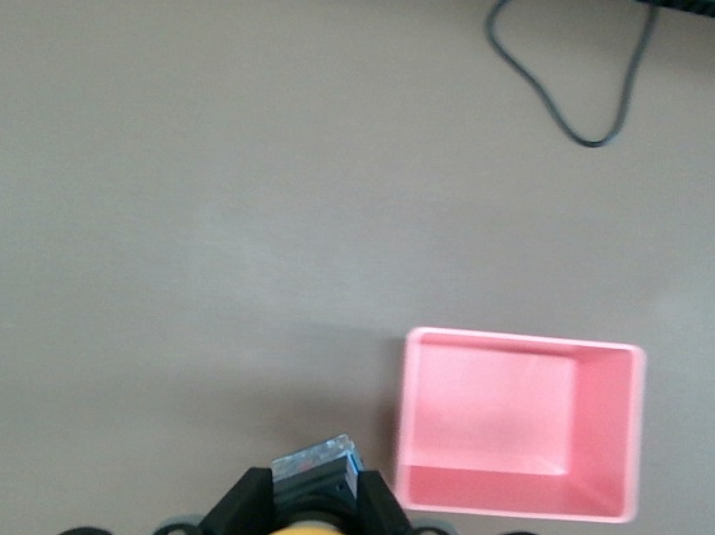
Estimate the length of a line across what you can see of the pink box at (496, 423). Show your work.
True size ≈ 15.1 cm
Endpoints: (397, 416), (639, 434)
Size in pixels = √((639 − 397)² + (434 − 416)²) = 243 px
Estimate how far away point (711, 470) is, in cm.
37.9
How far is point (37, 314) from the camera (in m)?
0.36
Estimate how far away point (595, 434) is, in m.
0.34
